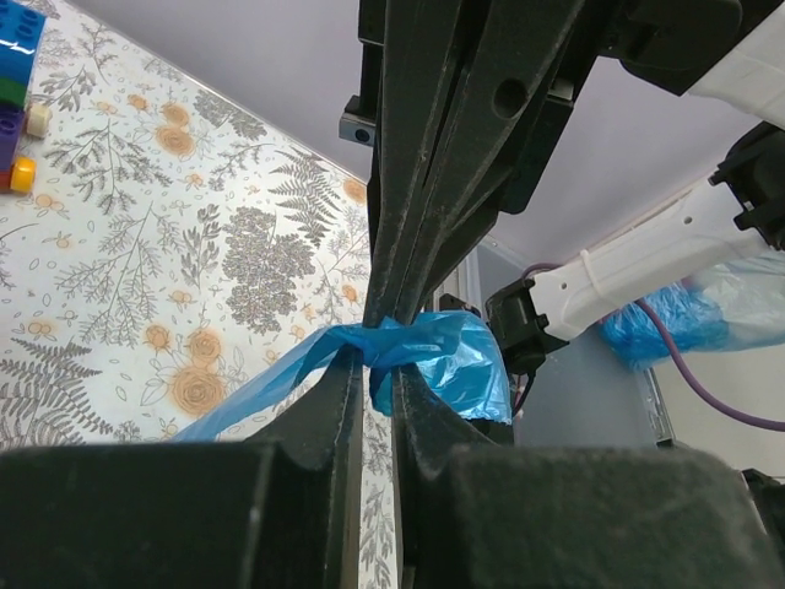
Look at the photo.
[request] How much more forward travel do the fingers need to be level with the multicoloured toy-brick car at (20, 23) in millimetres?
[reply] 251 mm
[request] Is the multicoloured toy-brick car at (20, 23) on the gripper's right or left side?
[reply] left
